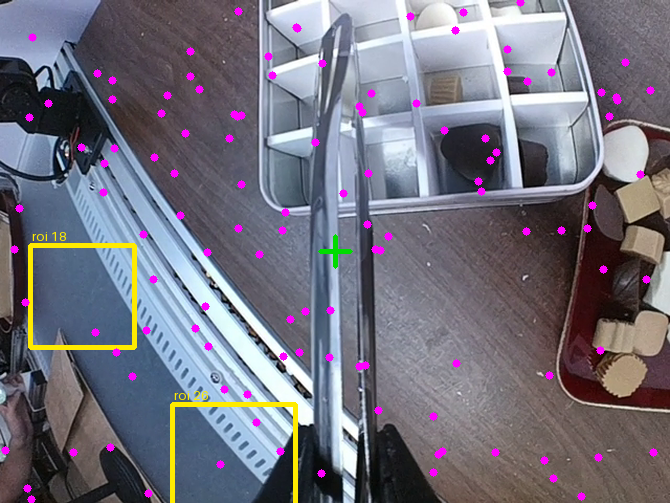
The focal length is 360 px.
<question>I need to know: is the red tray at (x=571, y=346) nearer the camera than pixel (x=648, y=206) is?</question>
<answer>no</answer>
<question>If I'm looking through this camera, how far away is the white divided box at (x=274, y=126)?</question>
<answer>206 millimetres</answer>
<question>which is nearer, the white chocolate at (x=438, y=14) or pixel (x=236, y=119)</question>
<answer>the white chocolate at (x=438, y=14)</answer>
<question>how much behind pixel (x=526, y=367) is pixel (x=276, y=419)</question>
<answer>73 millimetres</answer>
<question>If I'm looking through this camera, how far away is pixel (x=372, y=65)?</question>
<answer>191 millimetres</answer>
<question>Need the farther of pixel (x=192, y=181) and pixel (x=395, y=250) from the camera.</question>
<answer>pixel (x=192, y=181)</answer>
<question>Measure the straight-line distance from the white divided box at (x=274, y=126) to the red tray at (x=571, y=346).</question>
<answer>226 millimetres</answer>
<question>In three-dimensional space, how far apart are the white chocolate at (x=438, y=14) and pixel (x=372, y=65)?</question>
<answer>58 millimetres</answer>
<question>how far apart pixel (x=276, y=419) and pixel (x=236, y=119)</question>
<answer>249 millimetres</answer>
